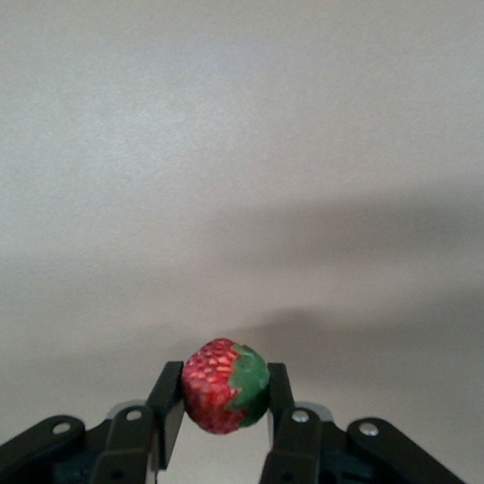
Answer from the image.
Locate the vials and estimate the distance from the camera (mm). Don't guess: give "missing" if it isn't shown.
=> missing
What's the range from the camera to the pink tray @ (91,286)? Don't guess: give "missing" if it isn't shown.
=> missing
To pick up the strawberry @ (223,385), how wide is it across? Don't guess: give "missing" if it isn't shown.
=> approx. 31 millimeters
